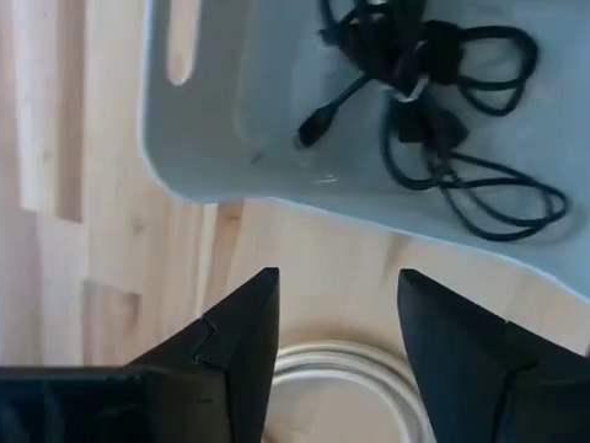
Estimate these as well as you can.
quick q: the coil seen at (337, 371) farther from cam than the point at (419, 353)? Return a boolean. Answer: true
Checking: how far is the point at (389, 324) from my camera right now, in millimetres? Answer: approximately 241 mm
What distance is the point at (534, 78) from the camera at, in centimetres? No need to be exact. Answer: approximately 18 cm
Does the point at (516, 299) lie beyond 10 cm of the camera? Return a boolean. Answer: true
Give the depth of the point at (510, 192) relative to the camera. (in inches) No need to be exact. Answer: approximately 8 in
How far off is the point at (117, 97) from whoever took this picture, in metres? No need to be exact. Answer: approximately 0.23 m
